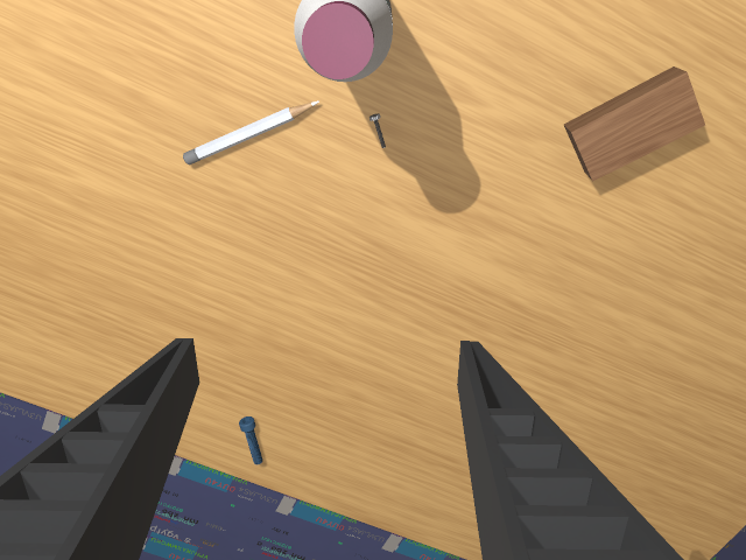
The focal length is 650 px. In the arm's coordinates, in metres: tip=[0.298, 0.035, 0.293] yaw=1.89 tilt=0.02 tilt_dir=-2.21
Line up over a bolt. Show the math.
Bolt: pixel (375, 120)
Where the gripper would land: (367, 83)
Gap right in the image ≈ 0.005 m
Gap up in the image ≈ -0.022 m
Image right, in the arm's axes = (cos(yaw), sin(yaw)) = (cos(1.89), sin(1.89)) = (-0.314, 0.949)
Image up, in the arm's axes = (-sin(yaw), cos(yaw)) = (-0.949, -0.314)
Move = gap right * image right + gap up * image up = 0.005 * (-0.314, 0.949) + (-0.022) * (-0.949, -0.314) = (0.019, 0.012) m
Target = tip + move = (0.298, 0.035) + (0.019, 0.012) = (0.317, 0.047) m
Length of the move = sqrt(0.019^2 + 0.012^2) = 0.022 m
Lined up before moving (within 0.02 m)? 0.022 >= 0.02, so no
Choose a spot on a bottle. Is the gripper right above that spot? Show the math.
Bottle: pixel (344, 36)
Where the gripper would land: (367, 83)
Gap right in the image ≈ -0.006 m
Gap up in the image ≈ 0.043 m
Image right, in the arm's axes = (cos(yaw), sin(yaw)) = (cos(1.89), sin(1.89)) = (-0.314, 0.949)
Image up, in the arm's axes = (-sin(yaw), cos(yaw)) = (-0.949, -0.314)
Move = gap right * image right + gap up * image up = -0.006 * (-0.314, 0.949) + 0.043 * (-0.949, -0.314) = (-0.039, -0.019) m
Target = tip + move = (0.298, 0.035) + (-0.039, -0.019) = (0.259, 0.016) m
Length of the move = sqrt((-0.039)^2 + (-0.019)^2) = 0.043 m
Lined up (within 0.02 m)? 0.043 >= 0.02, so no
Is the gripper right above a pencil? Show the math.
Pencil: pixel (245, 133)
Where the gripper would land: (367, 83)
Gap right in the image ≈ -0.077 m
Gap up in the image ≈ -0.030 m
Image right, in the arm's axes = (cos(yaw), sin(yaw)) = (cos(1.89), sin(1.89)) = (-0.314, 0.949)
Image up, in the arm's axes = (-sin(yaw), cos(yaw)) = (-0.949, -0.314)
Move = gap right * image right + gap up * image up = -0.077 * (-0.314, 0.949) + (-0.030) * (-0.949, -0.314) = (0.053, -0.064) m
Target = tip + move = (0.298, 0.035) + (0.053, -0.064) = (0.351, -0.029) m
Length of the move = sqrt(0.053^2 + (-0.064)^2) = 0.083 m
Lined up (within 0.02 m)? 0.083 >= 0.02, so no
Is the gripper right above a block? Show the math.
Block: pixel (635, 123)
Where the gripper would land: (367, 83)
Gap right in the image ≈ 0.163 m
Gap up in the image ≈ -0.019 m
Image right, in the arm's axes = (cos(yaw), sin(yaw)) = (cos(1.89), sin(1.89)) = (-0.314, 0.949)
Image up, in the arm's axes = (-sin(yaw), cos(yaw)) = (-0.949, -0.314)
Move = gap right * image right + gap up * image up = 0.163 * (-0.314, 0.949) + (-0.019) * (-0.949, -0.314) = (-0.033, 0.161) m
Target = tip + move = (0.298, 0.035) + (-0.033, 0.161) = (0.265, 0.196) m
Length of the move = sqrt((-0.033)^2 + 0.161^2) = 0.164 m
Lined up (within 0.02 m)? 0.164 >= 0.02, so no
